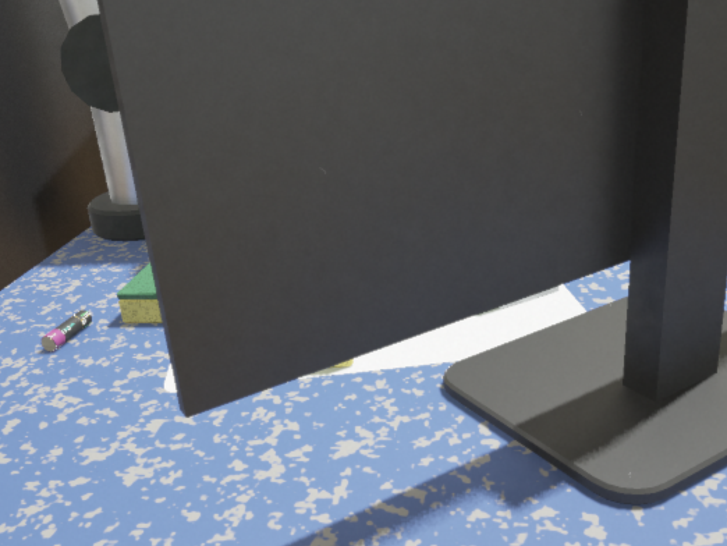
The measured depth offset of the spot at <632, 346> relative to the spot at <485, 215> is eight centimetres.
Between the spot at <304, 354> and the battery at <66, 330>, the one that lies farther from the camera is the battery at <66, 330>.
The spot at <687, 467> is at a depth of forty centimetres.
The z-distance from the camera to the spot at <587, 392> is forty-seven centimetres.
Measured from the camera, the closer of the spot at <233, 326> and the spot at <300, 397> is the spot at <233, 326>.
